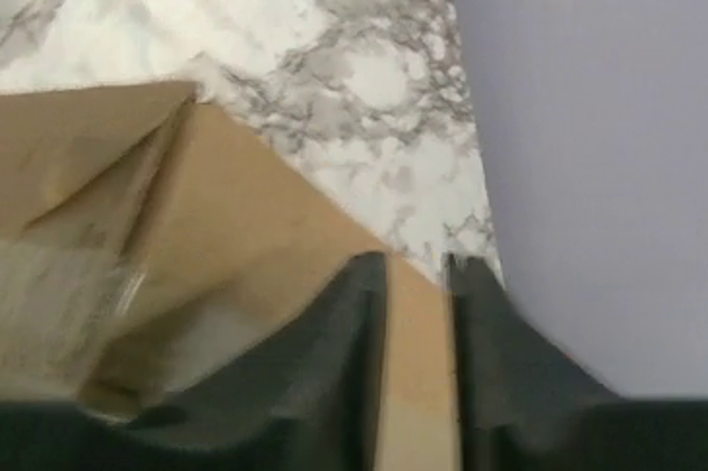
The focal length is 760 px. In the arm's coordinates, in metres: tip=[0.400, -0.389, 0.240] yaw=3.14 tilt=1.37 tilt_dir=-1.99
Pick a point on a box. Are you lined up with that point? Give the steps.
Box: pixel (2, 187)
Spot straight below the gripper: (282, 280)
Gap right in the picture ≈ -0.038 m
Gap up in the picture ≈ 0.017 m
Picture right, in the arm's axes = (cos(yaw), sin(yaw)) = (cos(3.14), sin(3.14)) = (-1.000, 0.002)
Picture up, in the arm's axes = (-sin(yaw), cos(yaw)) = (-0.002, -1.000)
Move = gap right * picture right + gap up * picture up = -0.038 * (-1.000, 0.002) + 0.017 * (-0.002, -1.000) = (0.038, -0.017) m
Goal = tip + move = (0.400, -0.389) + (0.038, -0.017) = (0.438, -0.406) m
Distance to move = sqrt(0.038^2 + (-0.017)^2) = 0.042 m
Lined up (within 0.02 m)? 0.042 >= 0.02, so no
